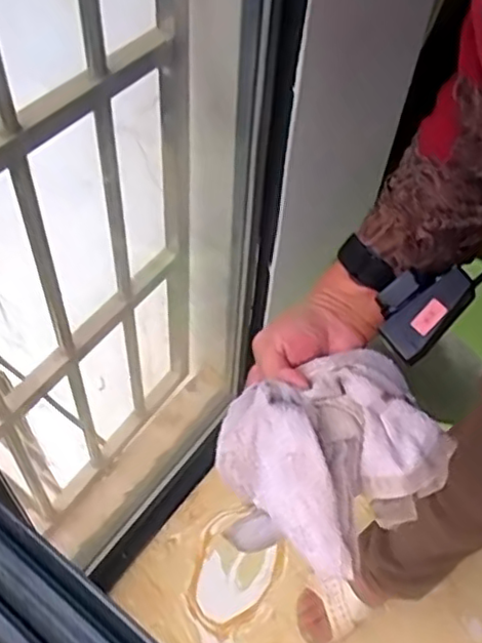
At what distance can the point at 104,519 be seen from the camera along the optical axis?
1.086 meters

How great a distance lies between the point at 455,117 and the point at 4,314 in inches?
76.73

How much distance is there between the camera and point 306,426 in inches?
15.94

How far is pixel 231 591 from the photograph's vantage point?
1.051 m

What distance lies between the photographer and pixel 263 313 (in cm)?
93.7

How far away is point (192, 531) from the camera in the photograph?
1.089 metres

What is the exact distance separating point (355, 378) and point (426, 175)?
5.69 inches

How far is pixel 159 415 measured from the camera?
3.966 ft

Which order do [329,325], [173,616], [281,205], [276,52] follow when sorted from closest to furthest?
[329,325] → [276,52] → [281,205] → [173,616]

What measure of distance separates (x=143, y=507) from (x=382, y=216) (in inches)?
31.32

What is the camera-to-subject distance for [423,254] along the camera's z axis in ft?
1.463

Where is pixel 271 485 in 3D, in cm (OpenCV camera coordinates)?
(1.9, 10.2, 41.1)

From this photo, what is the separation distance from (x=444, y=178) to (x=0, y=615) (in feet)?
1.511

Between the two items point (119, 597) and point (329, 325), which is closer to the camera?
point (329, 325)

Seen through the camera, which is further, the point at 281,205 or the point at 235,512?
the point at 235,512

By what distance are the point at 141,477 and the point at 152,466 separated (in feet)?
0.091

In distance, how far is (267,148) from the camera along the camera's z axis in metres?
0.723

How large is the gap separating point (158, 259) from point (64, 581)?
515 mm

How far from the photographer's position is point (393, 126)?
930 mm

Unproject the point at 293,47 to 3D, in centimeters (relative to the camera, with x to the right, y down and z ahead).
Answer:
(5.1, -26.3, 60.8)

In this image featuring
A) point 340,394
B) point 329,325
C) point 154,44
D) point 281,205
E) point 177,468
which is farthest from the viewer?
point 177,468

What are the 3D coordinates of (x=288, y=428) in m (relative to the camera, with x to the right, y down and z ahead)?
(0.029, 0.065, 0.404)

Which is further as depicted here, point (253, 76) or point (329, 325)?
point (253, 76)
